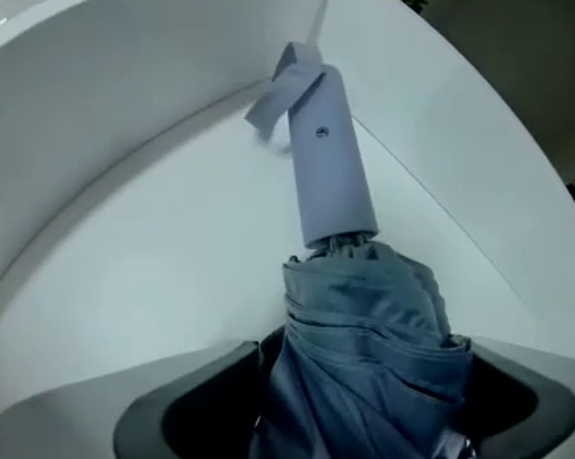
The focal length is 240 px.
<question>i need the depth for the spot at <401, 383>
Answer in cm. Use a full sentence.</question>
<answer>The range from the camera to the spot at <401, 383> is 6.4 centimeters.</answer>
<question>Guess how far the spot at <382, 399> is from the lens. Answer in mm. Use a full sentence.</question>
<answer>The spot at <382, 399> has a depth from the camera of 64 millimeters.</answer>
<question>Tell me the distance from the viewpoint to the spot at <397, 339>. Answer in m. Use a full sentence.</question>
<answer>The spot at <397, 339> is at a depth of 0.068 meters.</answer>
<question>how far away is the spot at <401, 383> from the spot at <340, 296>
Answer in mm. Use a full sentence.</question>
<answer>The actual distance between the spot at <340, 296> and the spot at <401, 383> is close to 36 millimeters.</answer>
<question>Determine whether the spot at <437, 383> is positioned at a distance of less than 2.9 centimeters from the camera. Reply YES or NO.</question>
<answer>NO</answer>
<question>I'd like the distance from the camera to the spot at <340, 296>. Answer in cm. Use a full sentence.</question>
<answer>In this image, the depth of the spot at <340, 296> is roughly 7.9 centimeters.</answer>
